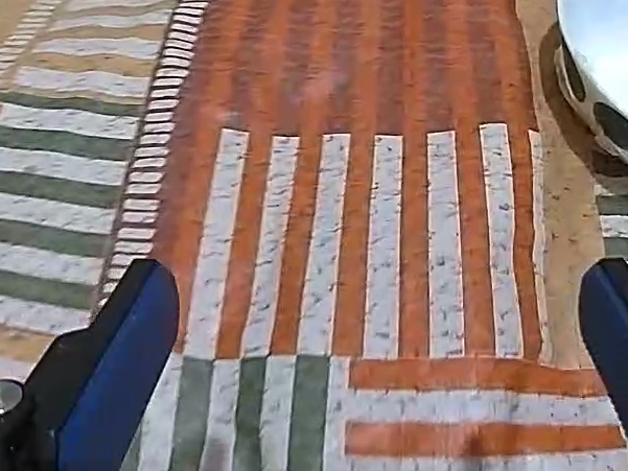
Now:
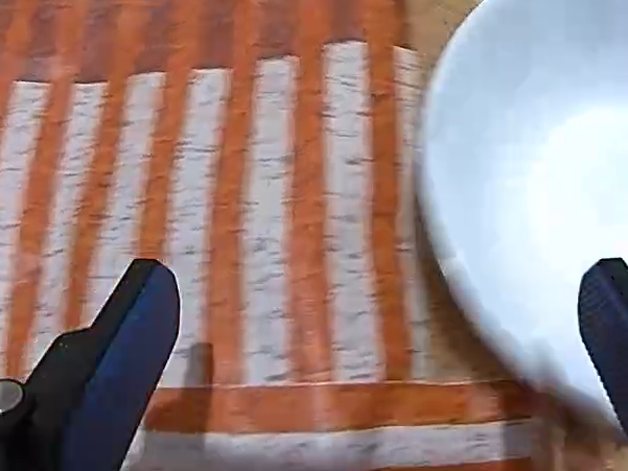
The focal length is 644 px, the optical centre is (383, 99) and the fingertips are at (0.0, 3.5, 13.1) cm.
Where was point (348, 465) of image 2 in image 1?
[499, 415]
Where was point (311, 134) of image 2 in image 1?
[473, 186]
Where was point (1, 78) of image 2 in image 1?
[208, 124]
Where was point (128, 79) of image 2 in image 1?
[321, 137]
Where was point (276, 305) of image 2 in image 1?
[454, 303]
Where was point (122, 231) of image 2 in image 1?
[325, 248]
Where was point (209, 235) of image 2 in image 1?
[400, 254]
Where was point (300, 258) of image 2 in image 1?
[470, 271]
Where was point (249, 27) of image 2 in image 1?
[416, 106]
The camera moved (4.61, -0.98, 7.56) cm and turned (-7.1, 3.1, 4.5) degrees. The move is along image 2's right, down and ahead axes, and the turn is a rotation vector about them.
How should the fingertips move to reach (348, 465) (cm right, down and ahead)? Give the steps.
In image 1: (499, 415)
Lens distortion: large, but it mostly cancels out here
Corrected for the turn = (499, 415) rotated by (7.1, -3.1, -4.5) degrees = (478, 311)
Disparity in y = 311 - 465 = -154 px
Pixels from centre = 311 - 99 = 212 px
Depth = (focal length * move down - pixels from centre * move ahead) / disparity = (644 * (-0.98) - 212 * 7.56) / (-154) = (-631.12 - 1602.72) / (-154) = -2233.84 / (-154) = 14.5 cm
Right of the camera ~ -0.9 cm
Down from the camera ~ 9.3 cm
From the fingertips = (right, down, depth) - fingertips = (-0.9, 9.3, 14.5) - (0.0, 3.5, 13.1) = (-0.9, 5.8, 1.4) cm
If I closed now, would that point be between the fingertips? no
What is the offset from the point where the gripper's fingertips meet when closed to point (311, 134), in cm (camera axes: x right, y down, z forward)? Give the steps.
In image 1: (473, 186)
Lens distortion: small
Corrected for the turn = (473, 186) rotated by (7.1, -3.1, -4.5) degrees = (440, 100)
Disparity in x = 440 - 311 = 129 px
Pixels from centre = 440 - 383 = 57 px
Depth = (focal length * move right - pixels from centre * move ahead) / disparity = (644 * 4.61 - 57 * 7.56) / 129 = (2968.84 - 430.92) / 129 = 2537.92 / 129 = 19.7 cm
Right of the camera = (x - centre x) * depth / focal length = (311 - 383) * 19.7 / 644 = -2.2 cm
Down from the camera = (y - centre y) * depth / focal length = (134 - 99) * 19.7 / 644 = 1.1 cm
From the fingertips = (right, down, depth) - fingertips = (-2.2, 1.1, 19.7) - (0.0, 3.5, 13.1) = (-2.2, -2.4, 6.6) cm
If I closed now, would that point be between the fingertips? no
